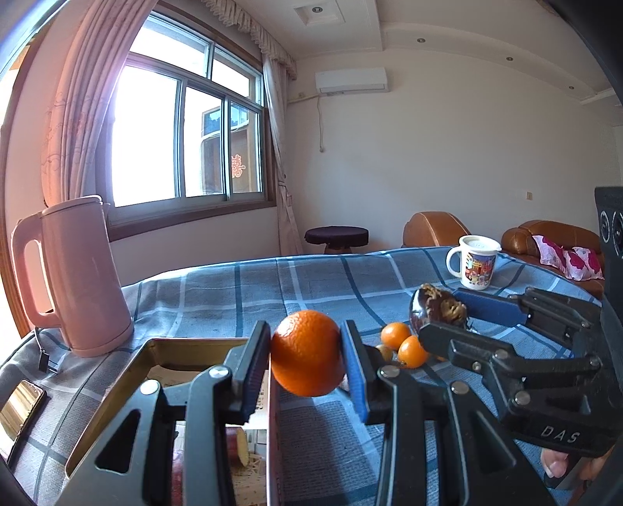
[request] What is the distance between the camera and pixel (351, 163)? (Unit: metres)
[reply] 2.344 m
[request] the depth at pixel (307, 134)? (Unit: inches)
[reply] 93.5 in
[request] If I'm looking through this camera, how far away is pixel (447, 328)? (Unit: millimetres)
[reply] 102 mm
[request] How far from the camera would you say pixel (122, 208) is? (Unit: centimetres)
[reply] 90.0 cm
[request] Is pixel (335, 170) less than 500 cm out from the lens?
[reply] Yep
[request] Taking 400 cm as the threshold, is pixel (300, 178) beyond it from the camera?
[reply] Nope
